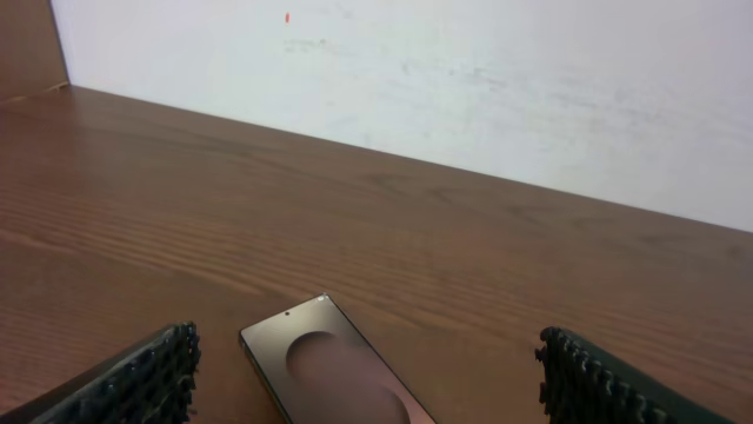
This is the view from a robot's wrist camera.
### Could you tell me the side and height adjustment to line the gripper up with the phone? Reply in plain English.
To line the gripper up with the phone, it should move 3.0 centimetres left and 14.3 centimetres down.

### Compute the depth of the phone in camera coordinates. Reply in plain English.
From the viewpoint of this photo, the phone is 25.6 centimetres away.

